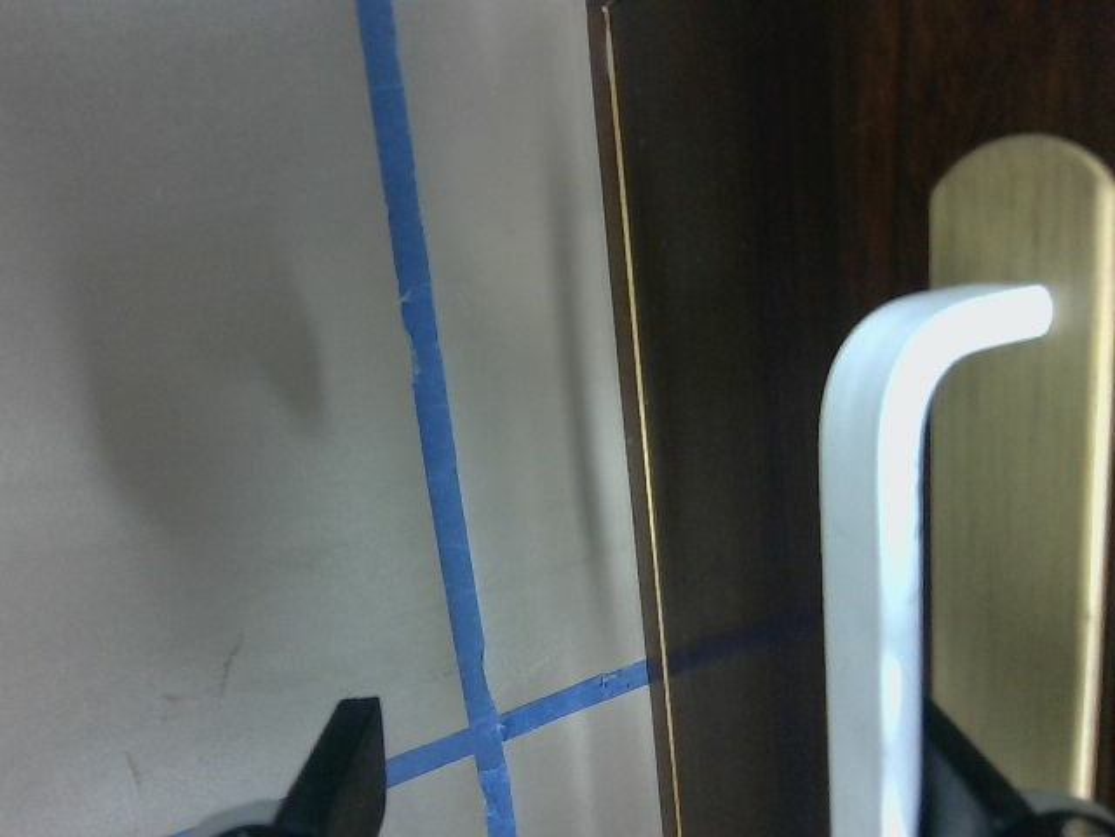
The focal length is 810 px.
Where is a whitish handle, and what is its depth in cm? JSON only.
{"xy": [889, 367], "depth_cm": 11.7}
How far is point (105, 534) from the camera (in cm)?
21.4
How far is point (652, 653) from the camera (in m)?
0.293
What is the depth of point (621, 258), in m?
0.260
